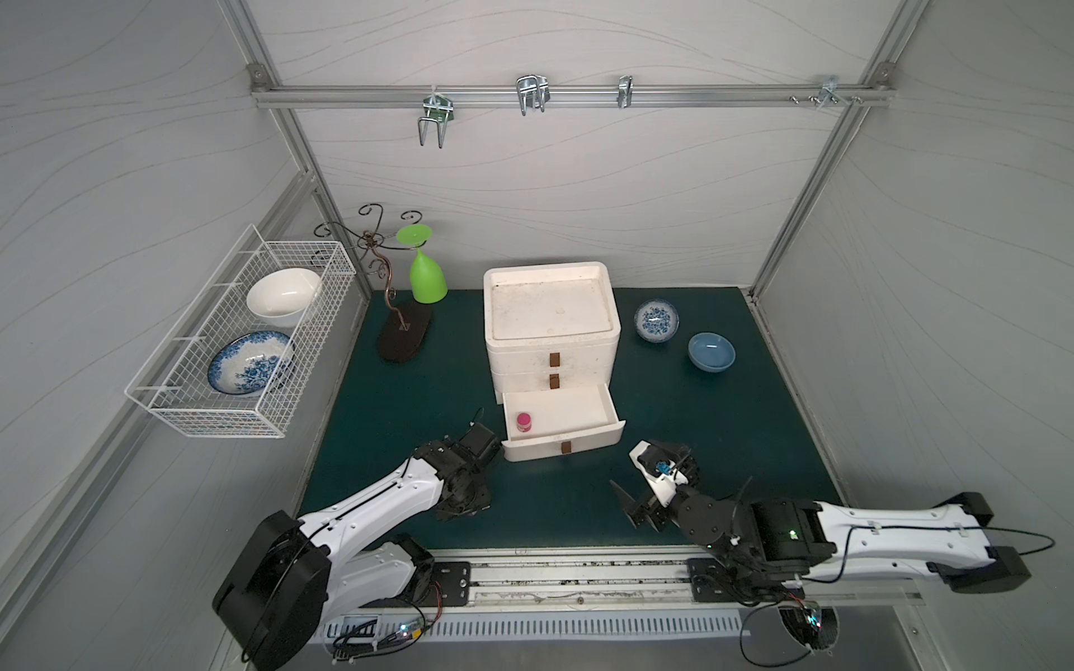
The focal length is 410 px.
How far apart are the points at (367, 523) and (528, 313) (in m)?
0.495
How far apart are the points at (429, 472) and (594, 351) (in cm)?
40.2
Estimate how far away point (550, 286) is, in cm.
91.9
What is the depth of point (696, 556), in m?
0.777
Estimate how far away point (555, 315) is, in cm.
86.1
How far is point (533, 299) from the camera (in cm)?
89.2
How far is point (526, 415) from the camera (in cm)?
93.1
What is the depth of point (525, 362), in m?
0.842
